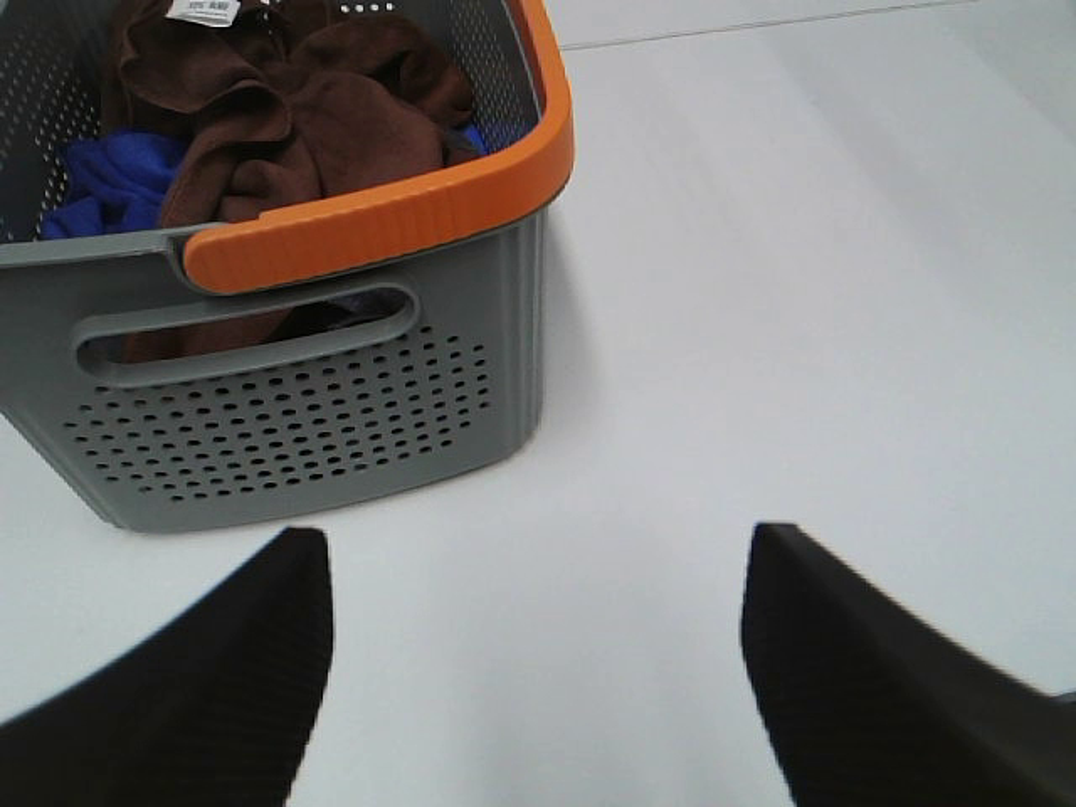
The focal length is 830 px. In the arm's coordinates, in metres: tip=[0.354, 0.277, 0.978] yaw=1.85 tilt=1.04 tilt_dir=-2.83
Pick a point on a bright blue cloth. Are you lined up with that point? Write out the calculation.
Bright blue cloth: pixel (120, 177)
Where the gripper would land if lowered vertically: below the picture
Error right in the picture ~ -0.226 m
Error up in the picture ~ 0.311 m
Picture right, in the arm's axes = (cos(yaw), sin(yaw)) = (cos(1.85), sin(1.85)) = (-0.276, 0.961)
Picture up, in the arm's axes = (-sin(yaw), cos(yaw)) = (-0.961, -0.276)
Move = error right * picture right + error up * picture up = -0.226 * (-0.276, 0.961) + 0.311 * (-0.961, -0.276) = (-0.236, -0.303) m
Goal = tip + move = (0.354, 0.277) + (-0.236, -0.303) = (0.118, -0.026) m
Distance to move = sqrt((-0.236)**2 + (-0.303)**2) = 0.384 m
Lined up (within 0.02 m)? 0.384 >= 0.02, so no
